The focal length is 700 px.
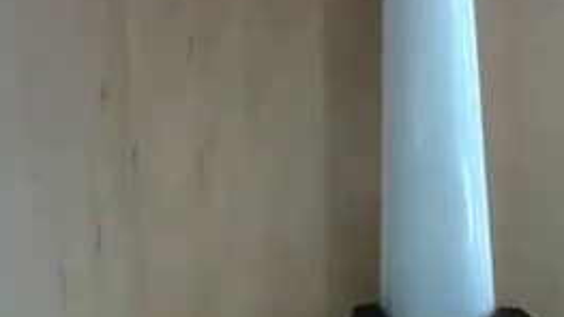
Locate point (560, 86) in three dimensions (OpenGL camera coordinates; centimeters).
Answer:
(4.4, 1.2, -10.8)

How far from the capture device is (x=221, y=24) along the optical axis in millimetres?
118

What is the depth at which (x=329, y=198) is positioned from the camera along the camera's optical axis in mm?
114

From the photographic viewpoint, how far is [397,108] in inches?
3.97

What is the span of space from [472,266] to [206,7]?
0.194 ft

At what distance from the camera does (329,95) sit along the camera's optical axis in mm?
115

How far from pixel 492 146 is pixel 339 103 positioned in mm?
25

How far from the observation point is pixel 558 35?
108 millimetres

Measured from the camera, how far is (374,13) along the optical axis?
0.115 metres

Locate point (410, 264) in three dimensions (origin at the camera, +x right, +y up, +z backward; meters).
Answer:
(0.018, -0.015, -0.097)

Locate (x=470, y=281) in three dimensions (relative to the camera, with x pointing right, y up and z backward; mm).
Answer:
(26, -17, -95)

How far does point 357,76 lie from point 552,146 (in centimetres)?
3.3

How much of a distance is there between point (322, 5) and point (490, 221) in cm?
4.4

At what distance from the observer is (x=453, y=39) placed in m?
0.099

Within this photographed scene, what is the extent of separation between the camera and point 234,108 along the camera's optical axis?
11.7 cm

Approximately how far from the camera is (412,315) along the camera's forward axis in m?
0.095
